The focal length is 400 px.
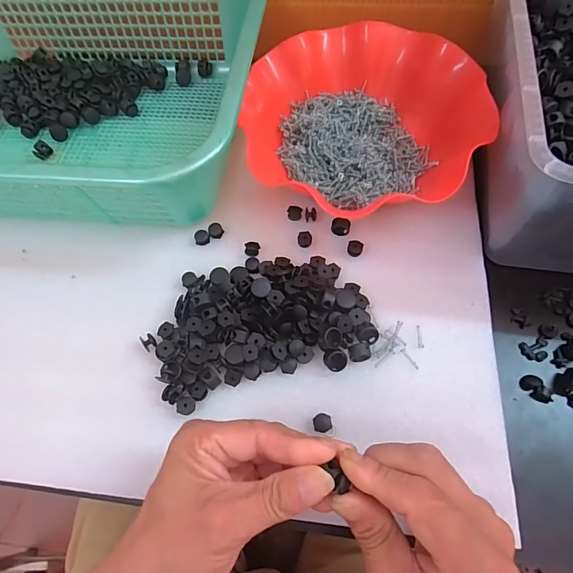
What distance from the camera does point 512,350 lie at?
12.87 inches

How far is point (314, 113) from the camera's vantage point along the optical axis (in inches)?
15.86

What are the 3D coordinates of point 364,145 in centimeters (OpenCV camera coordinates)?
(7.3, -13.1, 37.5)

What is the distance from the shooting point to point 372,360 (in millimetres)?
317

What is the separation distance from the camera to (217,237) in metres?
0.38

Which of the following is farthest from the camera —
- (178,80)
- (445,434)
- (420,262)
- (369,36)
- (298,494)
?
(178,80)

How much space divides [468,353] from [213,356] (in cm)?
20.0

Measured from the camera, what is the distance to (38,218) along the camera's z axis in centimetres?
39.4

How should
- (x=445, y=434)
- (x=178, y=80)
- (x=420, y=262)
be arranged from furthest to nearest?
(x=178, y=80), (x=420, y=262), (x=445, y=434)

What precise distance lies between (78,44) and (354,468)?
0.56m

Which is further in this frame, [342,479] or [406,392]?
[406,392]

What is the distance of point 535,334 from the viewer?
0.33 m

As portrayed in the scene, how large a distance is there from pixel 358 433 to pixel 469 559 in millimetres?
121

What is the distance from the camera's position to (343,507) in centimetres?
20.8

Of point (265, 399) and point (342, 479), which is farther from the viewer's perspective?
point (265, 399)

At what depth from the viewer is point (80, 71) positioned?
0.48 metres

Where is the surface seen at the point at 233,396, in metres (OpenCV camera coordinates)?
(-0.041, 0.085, 0.311)

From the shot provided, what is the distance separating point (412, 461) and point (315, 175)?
0.27m

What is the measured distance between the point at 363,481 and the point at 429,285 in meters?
0.19

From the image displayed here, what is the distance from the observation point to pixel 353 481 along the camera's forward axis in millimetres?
205

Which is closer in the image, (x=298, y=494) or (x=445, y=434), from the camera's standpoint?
(x=298, y=494)

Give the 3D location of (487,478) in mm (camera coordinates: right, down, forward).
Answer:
(138, 132, 275)

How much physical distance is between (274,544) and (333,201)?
1.358 feet
